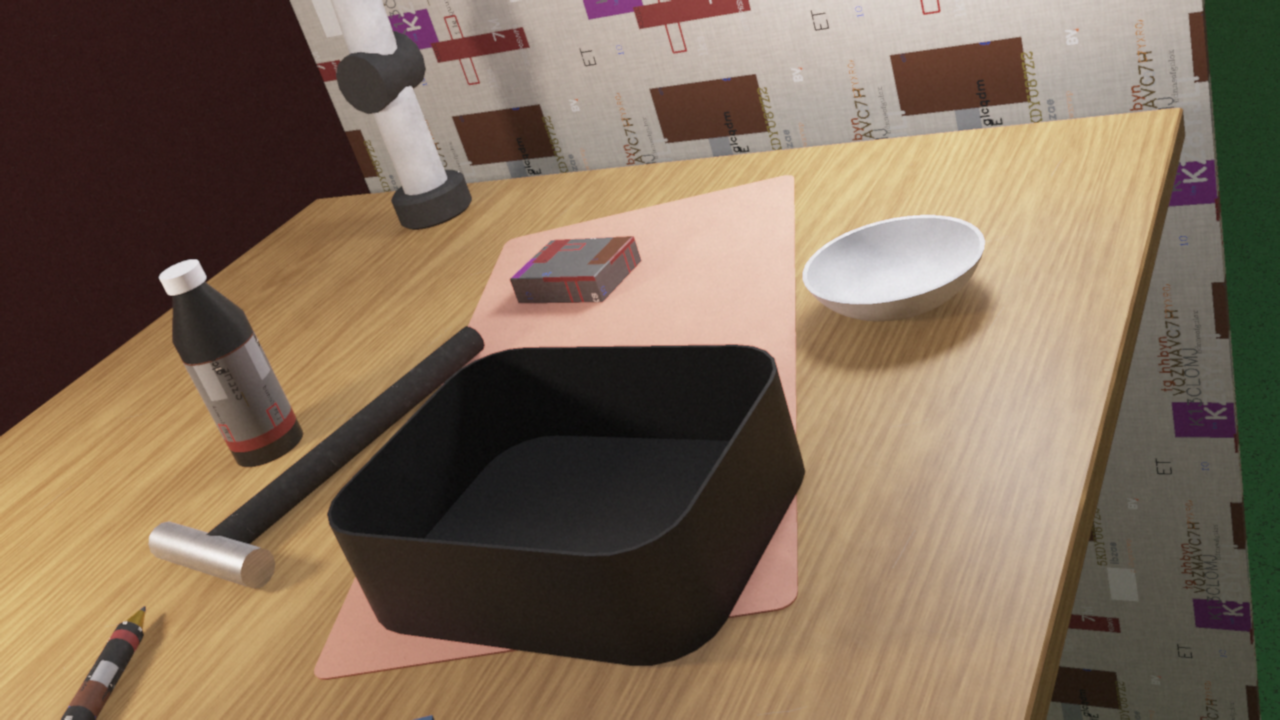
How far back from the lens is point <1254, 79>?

131.4 in

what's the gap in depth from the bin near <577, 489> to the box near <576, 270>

9.8 in

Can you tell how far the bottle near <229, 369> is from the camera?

37.6 in

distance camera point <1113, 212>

37.4 in

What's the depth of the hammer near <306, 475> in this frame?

36.0 in

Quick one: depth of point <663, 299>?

40.9 in

